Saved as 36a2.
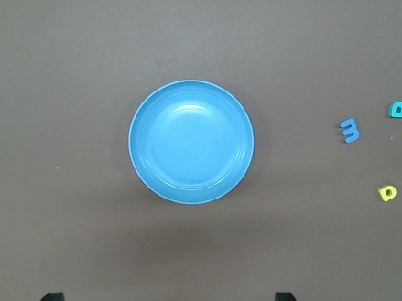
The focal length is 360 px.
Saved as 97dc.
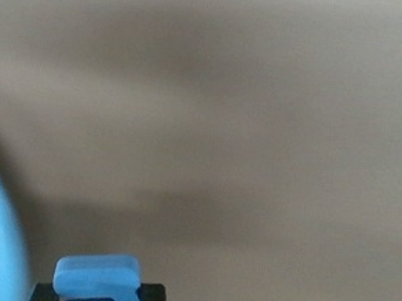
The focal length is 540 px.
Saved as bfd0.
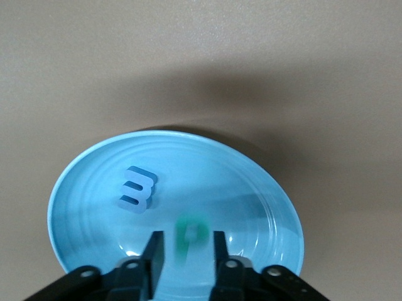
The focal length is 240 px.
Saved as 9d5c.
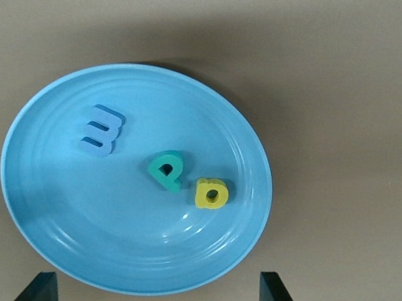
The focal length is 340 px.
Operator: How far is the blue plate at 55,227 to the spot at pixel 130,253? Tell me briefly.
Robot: approx 0.067 meters
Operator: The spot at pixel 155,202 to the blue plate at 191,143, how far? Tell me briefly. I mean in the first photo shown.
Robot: ~0.118 meters
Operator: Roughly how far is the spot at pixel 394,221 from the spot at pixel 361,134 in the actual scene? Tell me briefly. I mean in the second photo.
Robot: roughly 0.045 meters
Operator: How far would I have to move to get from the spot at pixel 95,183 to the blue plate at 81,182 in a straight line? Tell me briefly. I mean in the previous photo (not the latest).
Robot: 0.010 meters or so.
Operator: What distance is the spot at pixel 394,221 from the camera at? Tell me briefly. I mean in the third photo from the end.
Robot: 0.250 meters or so.
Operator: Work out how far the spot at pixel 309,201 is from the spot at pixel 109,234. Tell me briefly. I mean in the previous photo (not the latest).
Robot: Best guess: 0.168 meters.
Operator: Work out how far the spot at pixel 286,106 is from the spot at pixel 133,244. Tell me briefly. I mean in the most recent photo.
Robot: Best guess: 0.168 meters.
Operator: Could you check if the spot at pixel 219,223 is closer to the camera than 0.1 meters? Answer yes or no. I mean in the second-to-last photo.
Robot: No.
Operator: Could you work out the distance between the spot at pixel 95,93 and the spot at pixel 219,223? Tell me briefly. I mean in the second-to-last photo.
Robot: Somewhere around 0.136 meters.
